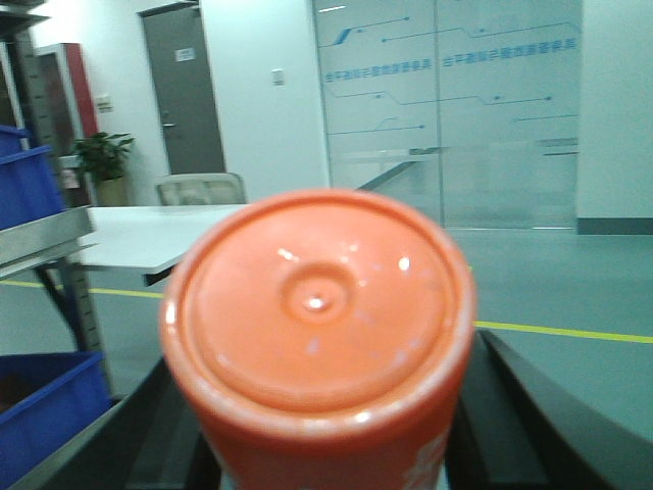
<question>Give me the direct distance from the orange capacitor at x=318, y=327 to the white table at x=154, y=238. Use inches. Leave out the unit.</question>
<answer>65.4</answer>
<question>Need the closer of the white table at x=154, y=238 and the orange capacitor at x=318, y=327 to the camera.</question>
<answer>orange capacitor</answer>
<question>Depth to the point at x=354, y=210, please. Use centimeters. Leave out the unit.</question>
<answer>9.0</answer>
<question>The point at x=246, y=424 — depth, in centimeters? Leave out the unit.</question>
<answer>6.9</answer>
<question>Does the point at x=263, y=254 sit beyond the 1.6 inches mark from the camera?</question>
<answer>Yes.</answer>
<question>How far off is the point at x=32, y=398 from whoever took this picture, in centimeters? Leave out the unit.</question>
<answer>120.5</answer>
